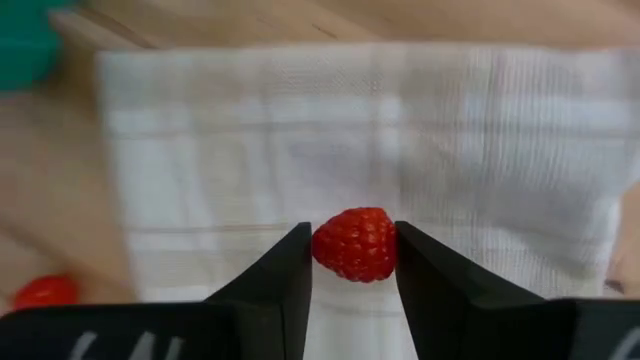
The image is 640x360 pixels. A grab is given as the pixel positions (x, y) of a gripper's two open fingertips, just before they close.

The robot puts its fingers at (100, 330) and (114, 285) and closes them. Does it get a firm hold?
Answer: No

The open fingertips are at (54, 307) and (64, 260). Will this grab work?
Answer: Yes

